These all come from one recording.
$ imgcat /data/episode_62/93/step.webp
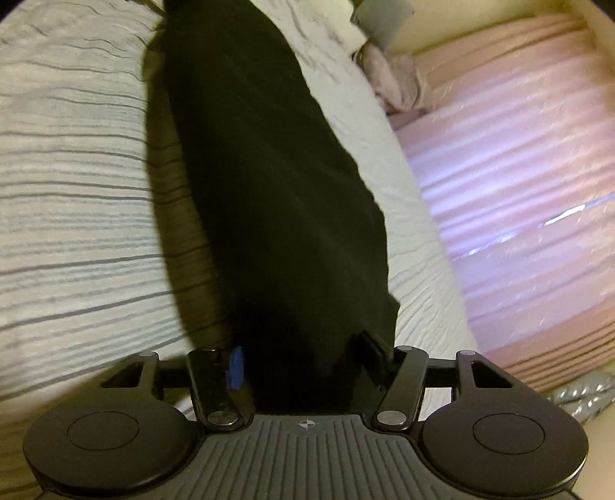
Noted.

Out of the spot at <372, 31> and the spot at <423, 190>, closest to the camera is the spot at <372, 31>.
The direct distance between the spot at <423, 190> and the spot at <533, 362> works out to 1.45m.
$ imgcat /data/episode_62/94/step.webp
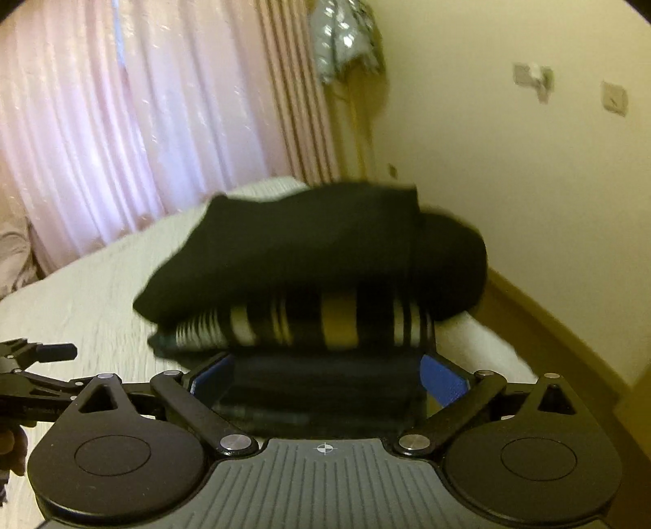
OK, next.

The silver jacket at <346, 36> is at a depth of 1.28m.
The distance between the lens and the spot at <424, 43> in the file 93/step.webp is 1.53m.
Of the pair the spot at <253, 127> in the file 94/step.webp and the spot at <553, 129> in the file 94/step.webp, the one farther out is the spot at <253, 127> in the file 94/step.webp.
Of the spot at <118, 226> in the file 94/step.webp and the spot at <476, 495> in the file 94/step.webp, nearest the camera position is the spot at <476, 495> in the file 94/step.webp.
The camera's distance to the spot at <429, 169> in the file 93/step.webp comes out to 1.74m.
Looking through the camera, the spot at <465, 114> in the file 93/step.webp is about 1.54m away.
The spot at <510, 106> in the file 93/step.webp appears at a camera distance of 1.35m.
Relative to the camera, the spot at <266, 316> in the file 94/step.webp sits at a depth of 0.28m.
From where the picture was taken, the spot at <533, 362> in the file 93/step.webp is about 1.44m away.
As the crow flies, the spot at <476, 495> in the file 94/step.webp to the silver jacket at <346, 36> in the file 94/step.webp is 1.87m.
